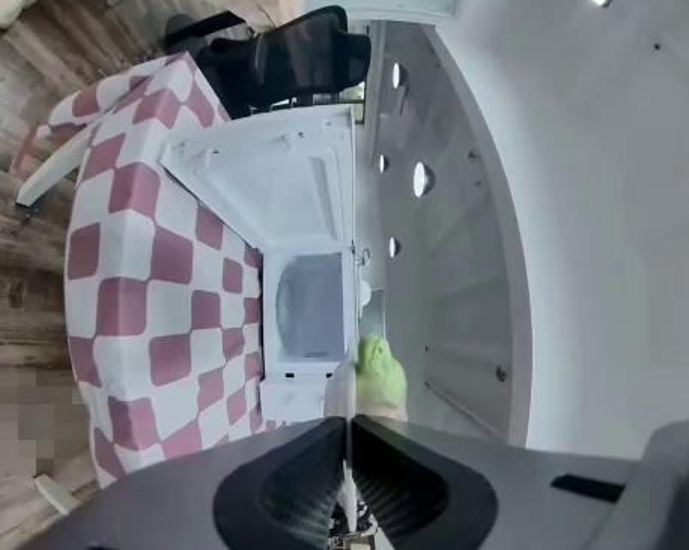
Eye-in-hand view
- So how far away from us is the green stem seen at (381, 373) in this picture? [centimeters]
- 11.1 centimeters
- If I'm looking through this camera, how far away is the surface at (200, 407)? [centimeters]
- 28.3 centimeters
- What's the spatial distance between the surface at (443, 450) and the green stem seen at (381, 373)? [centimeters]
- 5.5 centimeters
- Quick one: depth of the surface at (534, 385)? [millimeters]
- 1116 millimeters
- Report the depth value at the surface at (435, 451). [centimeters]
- 5.8 centimeters
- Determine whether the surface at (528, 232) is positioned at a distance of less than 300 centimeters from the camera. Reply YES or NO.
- YES
